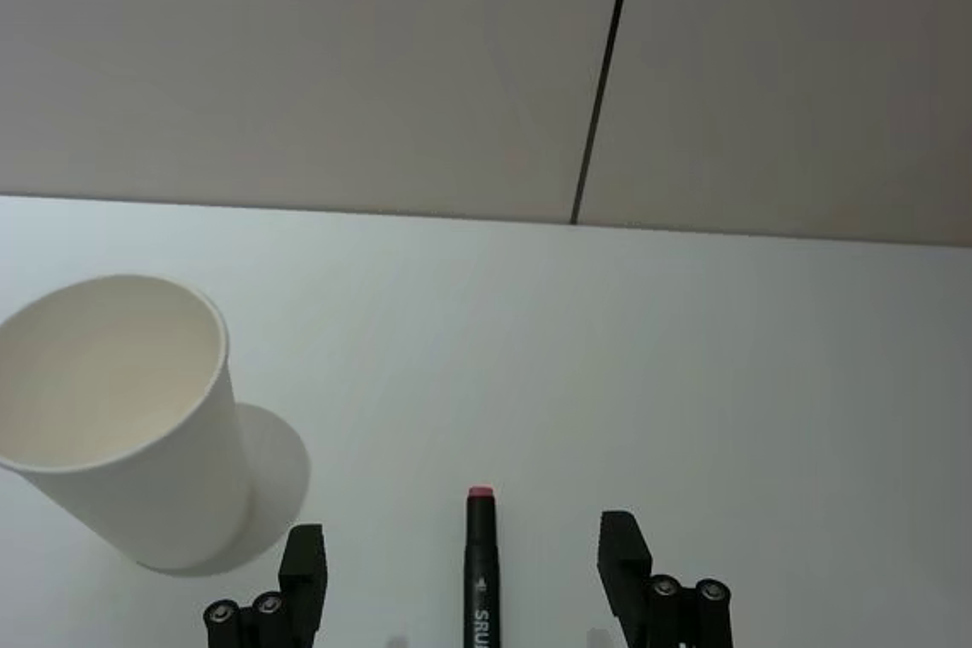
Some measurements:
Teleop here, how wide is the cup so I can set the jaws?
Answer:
11.9 cm
